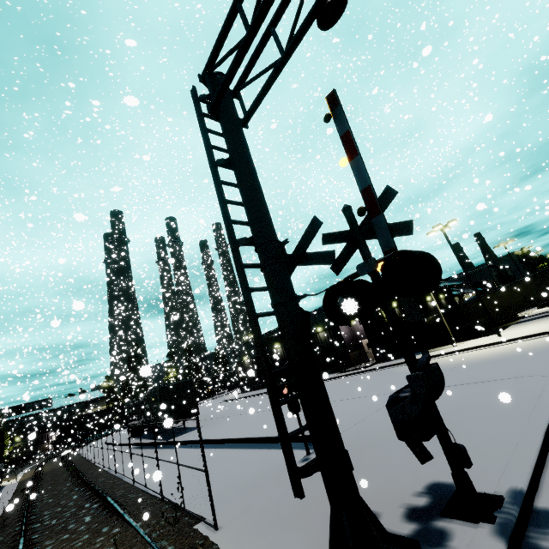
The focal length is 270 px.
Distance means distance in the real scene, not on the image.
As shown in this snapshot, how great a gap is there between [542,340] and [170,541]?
21.0 m

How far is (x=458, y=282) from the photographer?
34.1 meters

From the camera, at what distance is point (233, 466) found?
10188mm

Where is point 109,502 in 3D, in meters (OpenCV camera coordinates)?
(-5.19, 7.16, 8.63)

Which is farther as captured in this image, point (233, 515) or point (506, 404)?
point (506, 404)

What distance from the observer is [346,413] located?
11.7 meters

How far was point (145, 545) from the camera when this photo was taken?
5.52m

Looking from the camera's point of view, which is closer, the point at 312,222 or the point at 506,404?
the point at 312,222

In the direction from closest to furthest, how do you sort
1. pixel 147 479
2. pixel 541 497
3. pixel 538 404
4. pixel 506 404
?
pixel 541 497
pixel 538 404
pixel 506 404
pixel 147 479

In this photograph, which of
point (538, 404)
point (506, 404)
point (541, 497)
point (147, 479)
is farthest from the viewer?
point (147, 479)

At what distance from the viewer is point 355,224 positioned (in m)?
5.26

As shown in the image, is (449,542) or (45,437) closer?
(449,542)

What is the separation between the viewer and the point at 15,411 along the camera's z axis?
57.0m

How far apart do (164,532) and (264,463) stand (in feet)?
14.8

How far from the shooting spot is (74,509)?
964 cm

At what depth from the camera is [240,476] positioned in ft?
28.6

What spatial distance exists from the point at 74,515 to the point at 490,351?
74.2 ft

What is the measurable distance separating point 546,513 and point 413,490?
1729 millimetres

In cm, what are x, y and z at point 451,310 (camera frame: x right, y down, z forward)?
(1986, 399, 3078)

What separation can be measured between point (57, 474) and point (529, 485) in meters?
26.1

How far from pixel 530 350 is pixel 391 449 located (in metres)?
13.2

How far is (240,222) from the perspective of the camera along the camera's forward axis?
5410 mm

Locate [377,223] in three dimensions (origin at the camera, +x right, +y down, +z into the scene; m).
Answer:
(1.86, -0.92, 4.94)
